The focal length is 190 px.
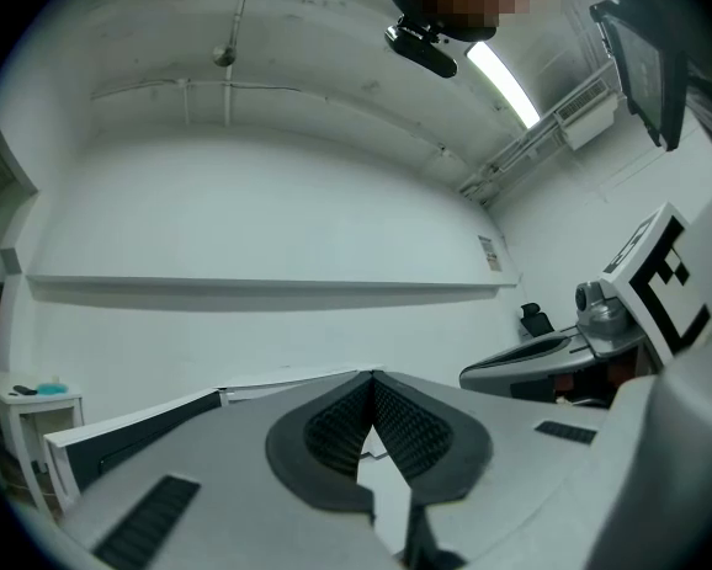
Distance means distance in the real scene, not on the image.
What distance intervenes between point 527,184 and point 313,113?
327.2 cm

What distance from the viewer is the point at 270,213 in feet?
3.72

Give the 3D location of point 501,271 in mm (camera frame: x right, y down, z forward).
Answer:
(2105, -194, 2244)

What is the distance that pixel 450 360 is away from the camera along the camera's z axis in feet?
4.94

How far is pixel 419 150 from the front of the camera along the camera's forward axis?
1837mm

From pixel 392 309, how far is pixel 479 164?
8.505ft

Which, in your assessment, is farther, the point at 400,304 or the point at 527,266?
the point at 527,266

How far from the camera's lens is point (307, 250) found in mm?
1159

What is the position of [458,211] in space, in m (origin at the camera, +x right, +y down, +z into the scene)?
(1.403, -1.020, 2.234)

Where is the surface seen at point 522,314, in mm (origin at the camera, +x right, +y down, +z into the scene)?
(2692, 491, 2350)

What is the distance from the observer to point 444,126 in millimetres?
1646

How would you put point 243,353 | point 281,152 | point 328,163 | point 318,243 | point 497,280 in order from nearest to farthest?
point 243,353
point 318,243
point 281,152
point 328,163
point 497,280

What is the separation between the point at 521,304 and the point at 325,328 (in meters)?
3.09

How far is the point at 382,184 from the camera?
67.21 inches

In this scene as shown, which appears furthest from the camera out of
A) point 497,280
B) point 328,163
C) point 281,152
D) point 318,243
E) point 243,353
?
point 497,280

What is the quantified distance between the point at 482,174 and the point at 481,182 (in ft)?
0.75

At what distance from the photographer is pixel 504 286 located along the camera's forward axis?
2.23m

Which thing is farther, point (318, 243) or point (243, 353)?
point (318, 243)

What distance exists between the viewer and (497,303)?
7.025ft

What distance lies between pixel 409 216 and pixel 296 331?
144.2 cm

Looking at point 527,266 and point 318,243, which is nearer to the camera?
point 318,243

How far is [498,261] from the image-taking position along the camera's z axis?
7.504 ft

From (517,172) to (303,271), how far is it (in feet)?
11.63
